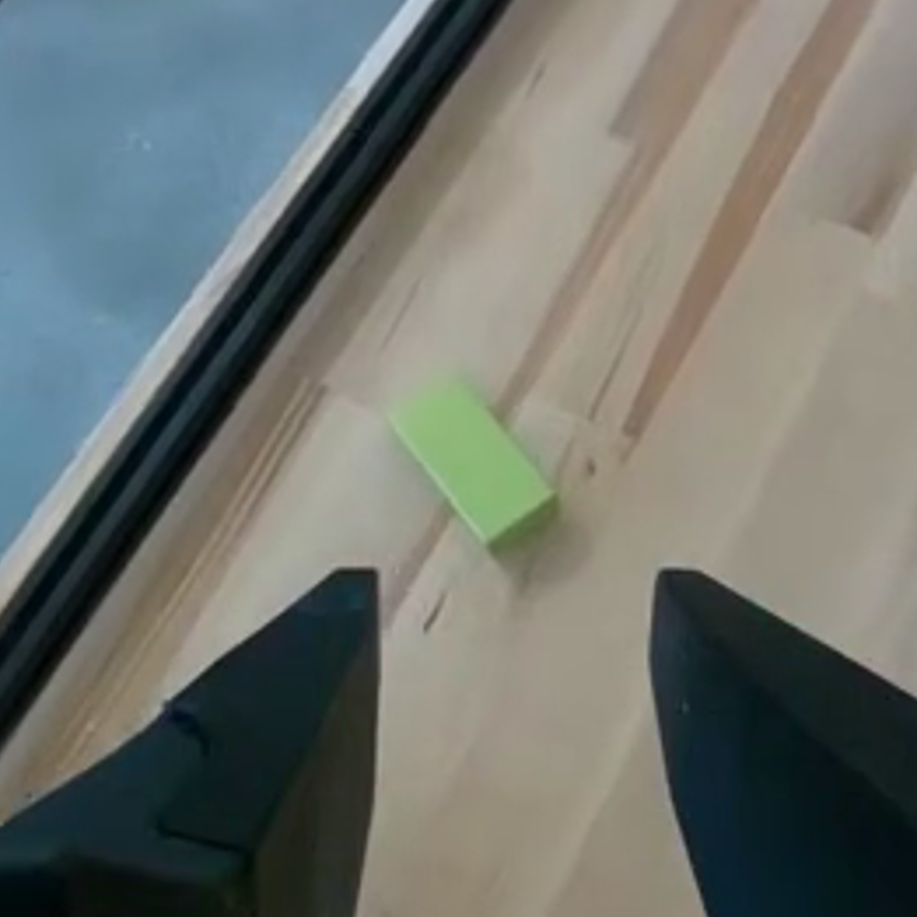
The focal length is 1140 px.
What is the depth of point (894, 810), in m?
0.065
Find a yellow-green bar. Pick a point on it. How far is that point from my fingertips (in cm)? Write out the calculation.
Where the fingertips would meet: pixel (536, 629), depth ≈ 11.0 cm
Yellow-green bar: pixel (470, 463), depth ≈ 38.4 cm
Ahead = object depth − fingertip depth = 38.4 − 11.0 = 27.4 cm
Right of the fingertips ≈ 0.3 cm
Down from the fingertips ≈ -0.8 cm
Total distance = √(ahead² + right² + down²) = √(27.4² + 0.3² + (-0.8)²) = 27.4 cm
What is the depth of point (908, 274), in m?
0.401
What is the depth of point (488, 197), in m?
0.448
